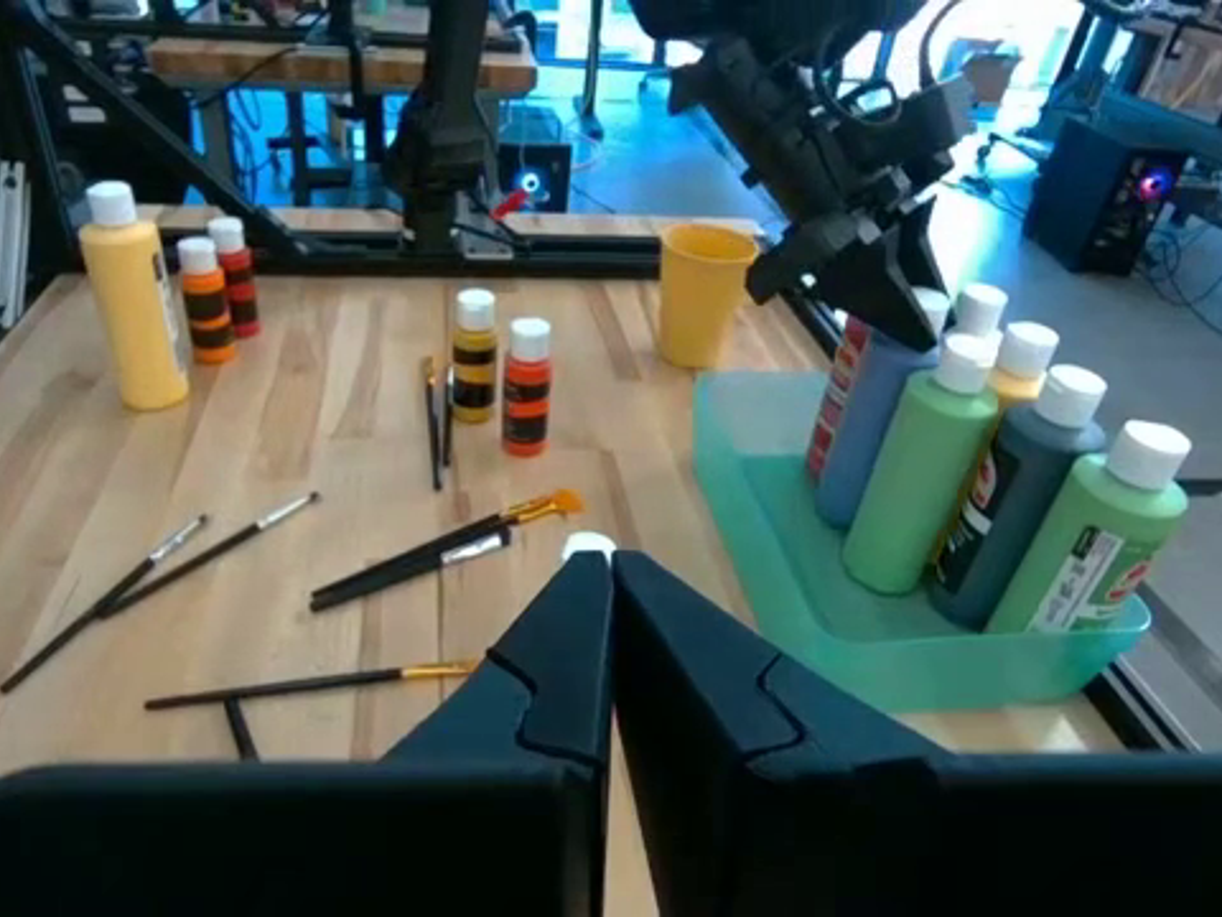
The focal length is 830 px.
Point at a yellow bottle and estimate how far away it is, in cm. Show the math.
Position in the image: (123, 253)
Edge pixels: (105, 181), (161, 406)
Apparent span = sqrt((161 - 105)**2 + (406 - 181)**2) = 232 px
Actual span ~ 16.1 cm
Depth = focal length * actual span / apparent span = 830 * 16.1 / 232 = 57.6 cm
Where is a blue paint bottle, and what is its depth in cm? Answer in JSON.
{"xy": [874, 360], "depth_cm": 48.5}
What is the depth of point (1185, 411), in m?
2.30
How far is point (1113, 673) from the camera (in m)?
0.45
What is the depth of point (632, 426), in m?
0.64
